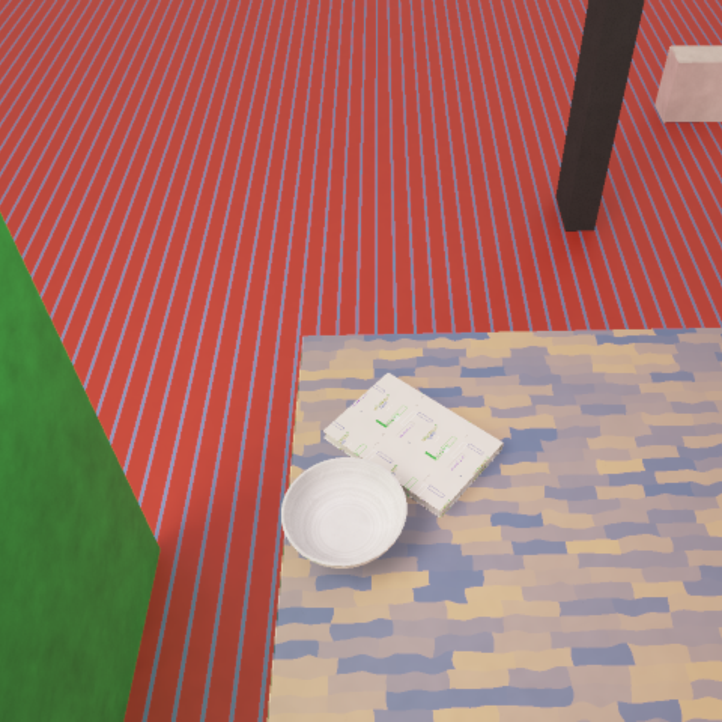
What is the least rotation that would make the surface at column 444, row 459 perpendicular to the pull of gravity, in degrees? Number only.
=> 0
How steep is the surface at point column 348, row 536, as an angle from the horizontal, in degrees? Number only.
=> 0
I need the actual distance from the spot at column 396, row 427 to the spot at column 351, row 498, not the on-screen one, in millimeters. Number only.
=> 114
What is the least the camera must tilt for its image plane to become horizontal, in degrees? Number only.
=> 43
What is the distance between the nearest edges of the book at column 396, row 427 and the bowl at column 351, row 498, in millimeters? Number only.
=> 20
